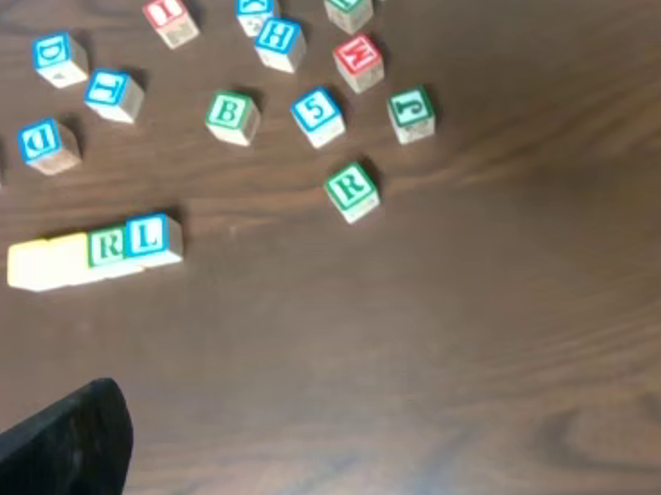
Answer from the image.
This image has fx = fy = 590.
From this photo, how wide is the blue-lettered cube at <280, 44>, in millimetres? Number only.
37

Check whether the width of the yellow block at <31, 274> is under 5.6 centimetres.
yep

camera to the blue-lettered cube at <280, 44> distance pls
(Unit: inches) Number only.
18.7

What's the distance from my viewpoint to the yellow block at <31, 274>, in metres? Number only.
0.427

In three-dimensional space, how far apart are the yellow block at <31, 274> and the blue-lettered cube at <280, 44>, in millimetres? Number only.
256

